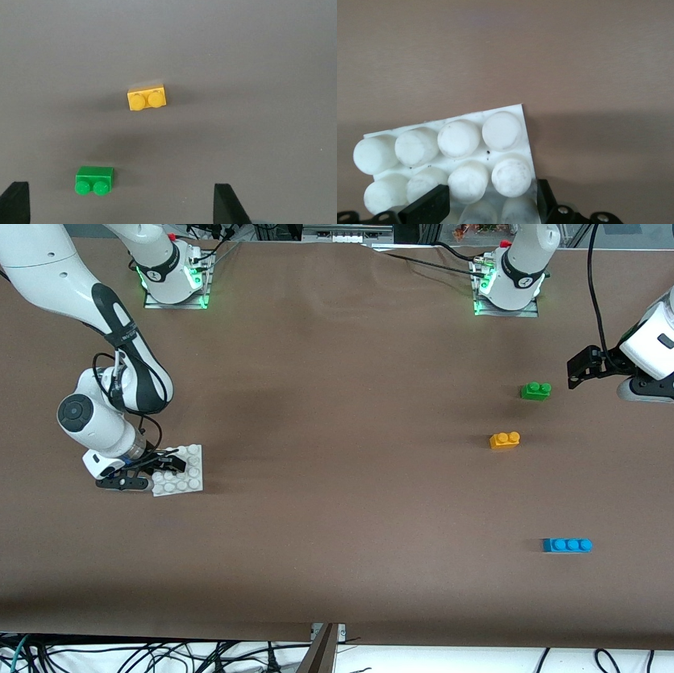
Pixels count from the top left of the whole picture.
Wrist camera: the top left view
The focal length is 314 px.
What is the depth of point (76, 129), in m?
0.574
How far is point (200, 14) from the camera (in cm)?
54.2
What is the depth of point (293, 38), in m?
0.546
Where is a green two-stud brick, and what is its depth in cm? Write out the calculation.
Position in the image: (94, 181)
Edge pixels: (75, 180), (113, 180)
Size in the image = 113 − 75 = 38 px
True size ≈ 6.6 cm
Distance = focal length × true size ÷ size in the image = 314 × 6.6 ÷ 38 = 54.5 cm
